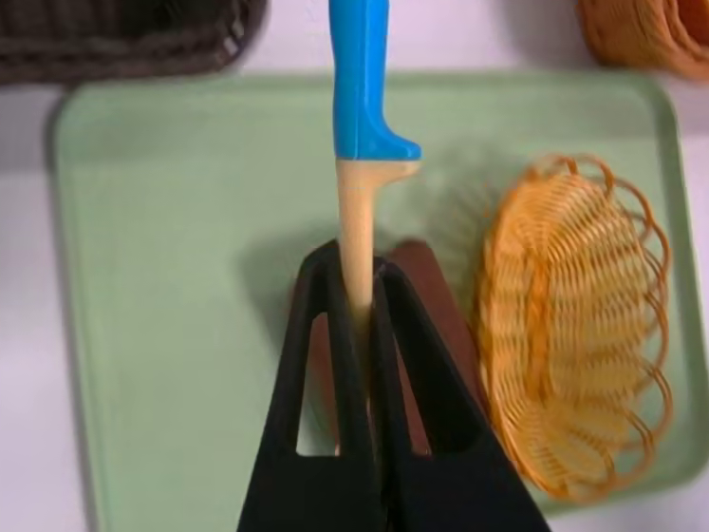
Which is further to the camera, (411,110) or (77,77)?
(411,110)

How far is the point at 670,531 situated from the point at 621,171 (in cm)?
23.8

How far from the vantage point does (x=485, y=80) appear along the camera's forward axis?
390 mm

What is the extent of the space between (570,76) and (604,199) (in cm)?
9.5

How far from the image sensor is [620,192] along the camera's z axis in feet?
1.38

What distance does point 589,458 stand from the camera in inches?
13.64

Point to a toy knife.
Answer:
(358, 86)

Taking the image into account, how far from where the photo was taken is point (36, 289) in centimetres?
29.7

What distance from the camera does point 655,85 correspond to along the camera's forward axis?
0.43m

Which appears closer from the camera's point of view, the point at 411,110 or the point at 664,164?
the point at 411,110

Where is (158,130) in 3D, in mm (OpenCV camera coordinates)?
(-105, -72, 323)

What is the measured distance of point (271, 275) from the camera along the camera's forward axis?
0.34m

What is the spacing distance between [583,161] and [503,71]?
0.08 metres

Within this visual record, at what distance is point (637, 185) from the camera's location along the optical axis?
424 millimetres

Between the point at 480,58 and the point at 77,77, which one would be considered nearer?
the point at 77,77

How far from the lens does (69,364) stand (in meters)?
0.30

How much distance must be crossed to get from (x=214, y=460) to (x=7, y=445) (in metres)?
0.10

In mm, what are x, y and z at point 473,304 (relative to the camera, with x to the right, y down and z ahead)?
(69, 23, 365)
